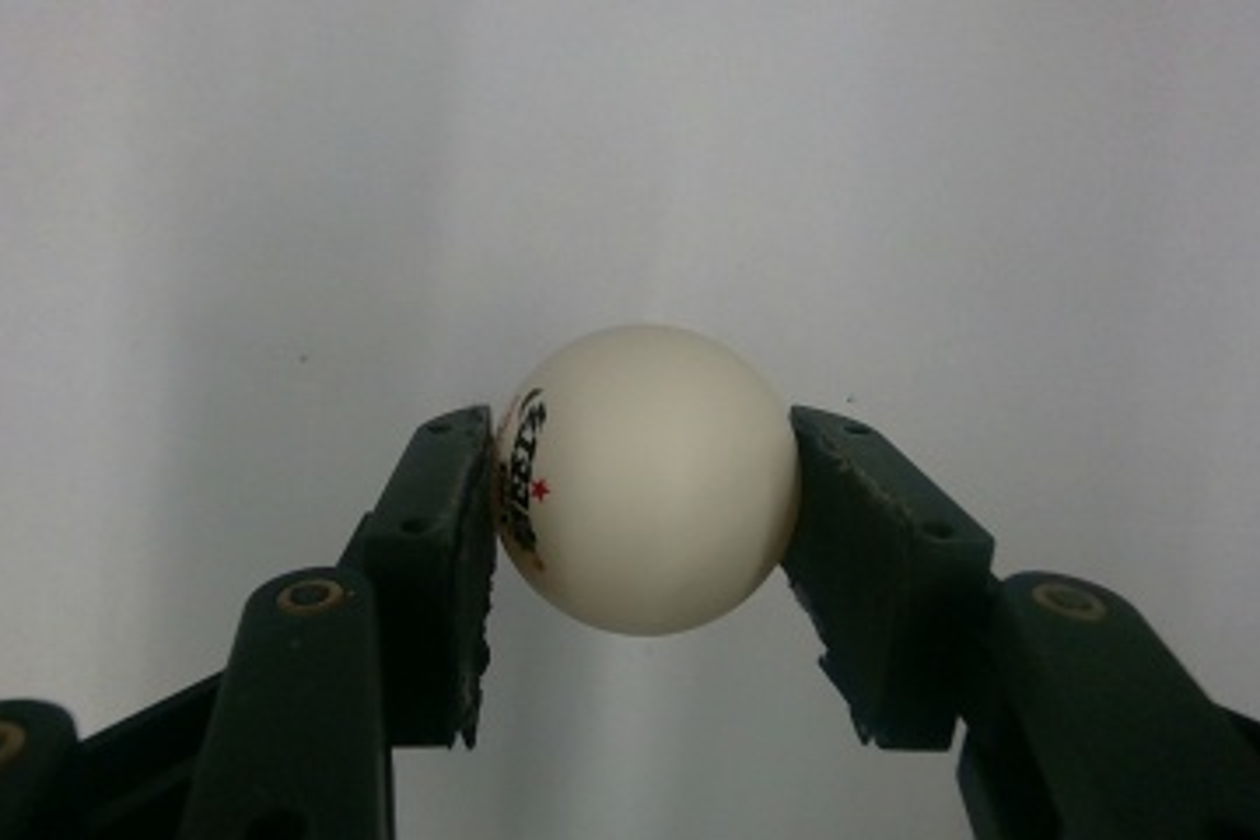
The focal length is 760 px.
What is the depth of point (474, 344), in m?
0.179
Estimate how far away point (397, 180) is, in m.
0.180
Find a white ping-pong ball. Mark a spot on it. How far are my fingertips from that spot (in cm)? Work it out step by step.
Where the fingertips would meet: at (643, 463), depth ≈ 11.2 cm
White ping-pong ball: at (649, 474), depth ≈ 7.4 cm
Forward = object depth - fingertip depth = 7.4 - 11.2 = -3.8 cm
Right of the fingertips ≈ -0.3 cm
Down from the fingertips ≈ -0.1 cm
Distance = √(forward² + right² + down²) = √((-3.8)² + (-0.3)² + (-0.1)²) = 3.8 cm
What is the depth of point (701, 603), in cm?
7.7
